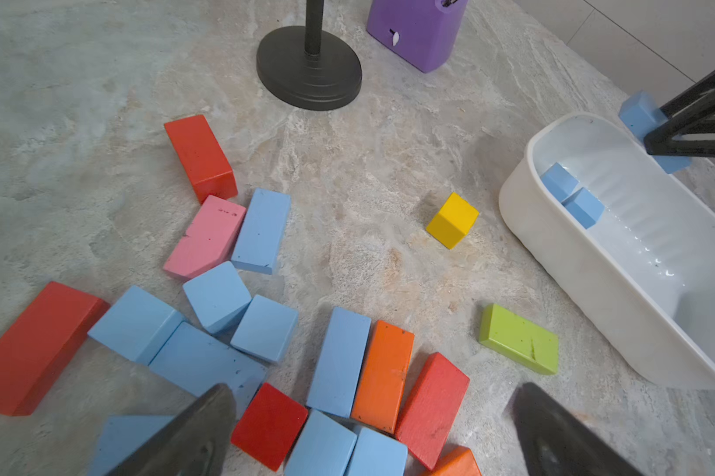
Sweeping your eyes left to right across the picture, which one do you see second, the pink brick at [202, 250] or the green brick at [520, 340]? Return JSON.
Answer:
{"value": "the green brick"}
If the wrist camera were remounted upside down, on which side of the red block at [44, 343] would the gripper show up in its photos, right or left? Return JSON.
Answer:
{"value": "left"}
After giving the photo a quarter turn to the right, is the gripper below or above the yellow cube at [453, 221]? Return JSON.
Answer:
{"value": "above"}
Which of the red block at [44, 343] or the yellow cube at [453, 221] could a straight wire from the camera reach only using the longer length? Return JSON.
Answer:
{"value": "the yellow cube"}
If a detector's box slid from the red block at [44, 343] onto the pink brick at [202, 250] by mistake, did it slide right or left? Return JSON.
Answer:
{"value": "right"}
